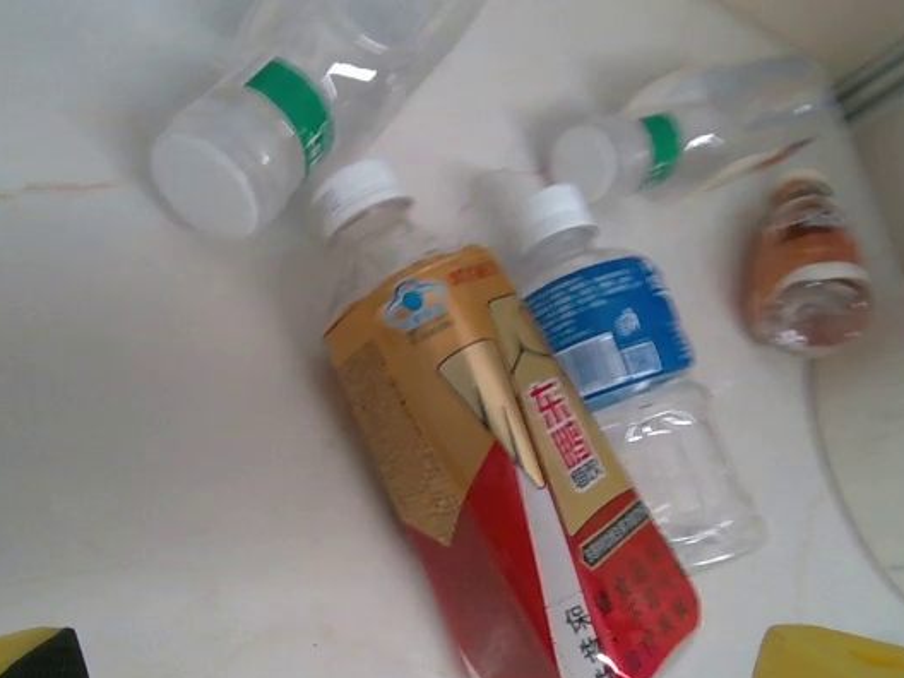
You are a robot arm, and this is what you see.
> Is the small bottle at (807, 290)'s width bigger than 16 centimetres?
No
